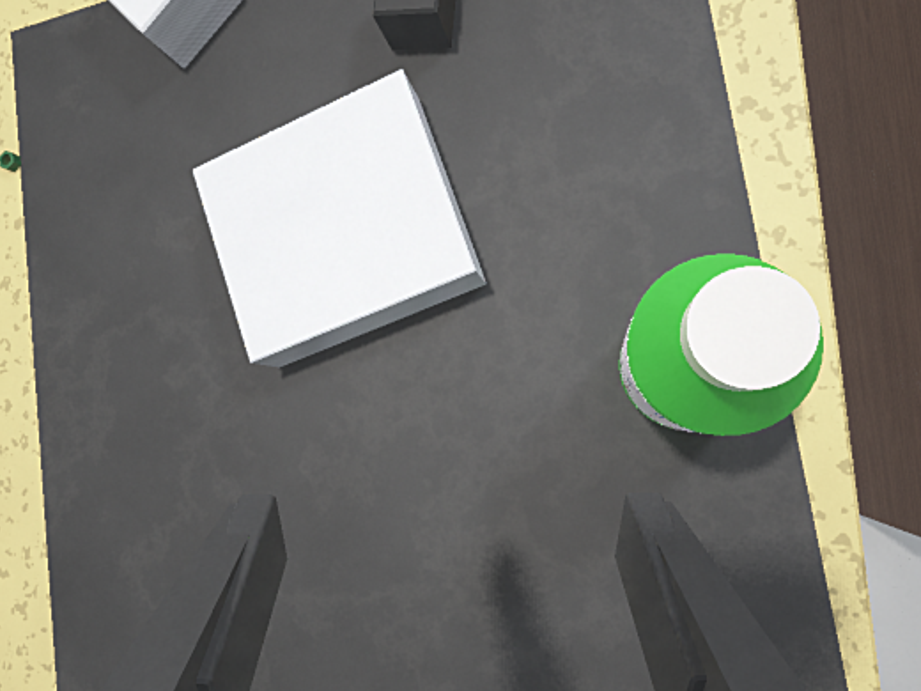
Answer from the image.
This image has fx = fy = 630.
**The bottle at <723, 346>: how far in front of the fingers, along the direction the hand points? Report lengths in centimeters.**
4.6 centimeters

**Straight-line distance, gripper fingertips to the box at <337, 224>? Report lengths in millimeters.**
187 millimeters

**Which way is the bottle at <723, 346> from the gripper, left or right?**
right

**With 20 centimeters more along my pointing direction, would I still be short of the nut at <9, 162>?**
yes

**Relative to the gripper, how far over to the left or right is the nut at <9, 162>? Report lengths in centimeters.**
left by 24.6 centimeters

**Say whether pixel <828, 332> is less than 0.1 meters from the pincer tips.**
no

